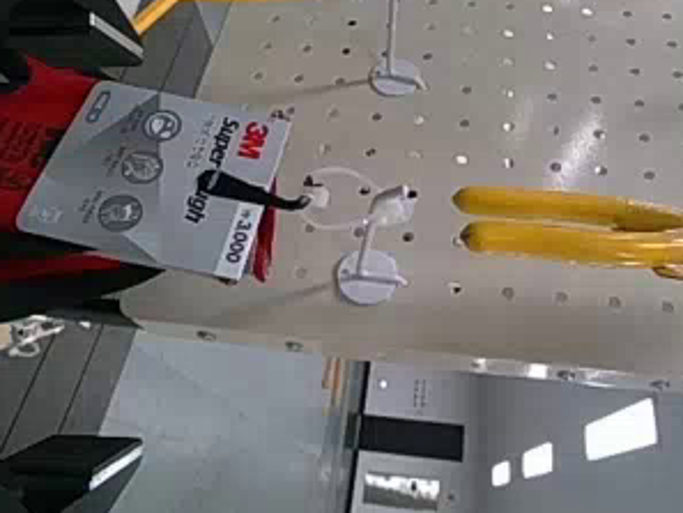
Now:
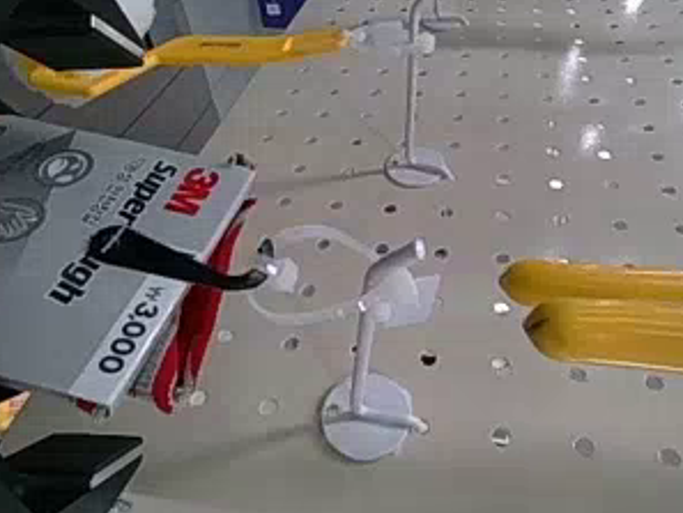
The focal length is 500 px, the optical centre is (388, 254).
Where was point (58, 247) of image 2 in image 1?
[178, 185]
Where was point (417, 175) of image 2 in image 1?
[397, 86]
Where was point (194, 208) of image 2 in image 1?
[256, 153]
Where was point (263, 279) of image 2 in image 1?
[308, 202]
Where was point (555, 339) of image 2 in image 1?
[476, 244]
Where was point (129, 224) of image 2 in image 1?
[218, 167]
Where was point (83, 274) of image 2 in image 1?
[200, 203]
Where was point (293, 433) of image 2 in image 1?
[319, 289]
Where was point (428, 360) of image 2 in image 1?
[408, 238]
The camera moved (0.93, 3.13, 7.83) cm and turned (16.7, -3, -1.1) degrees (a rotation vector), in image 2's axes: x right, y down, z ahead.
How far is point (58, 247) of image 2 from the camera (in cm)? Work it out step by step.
Match in image 1: (178, 185)
Lens distortion: small
Without the rotation = (178, 185) rotated by (-16.7, 3, 1.1) degrees = (208, 328)
Disparity in x = 208 − 58 = 150 px
Pixels from centre = 208 − 388 = -180 px
Depth = (focal length × move right − pixels from centre × move ahead) / disparity = (500 × 0.93 − (-180) × 7.83) / 150 = (465 − (-1409.4)) / 150 = 1874.4 / 150 = 12.5 cm
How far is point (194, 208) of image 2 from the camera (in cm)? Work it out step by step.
Match in image 1: (256, 153)
Lens distortion: small
Without the rotation = (256, 153) rotated by (-16.7, 3, 1.1) degrees = (286, 298)
Disparity in x = 286 − 194 = 92 px
Pixels from centre = 286 − 388 = -102 px
Depth = (focal length × move right − pixels from centre × move ahead) / disparity = (500 × 0.93 − (-102) × 7.83) / 92 = (465 − (-798.66)) / 92 = 1263.66 / 92 = 13.7 cm
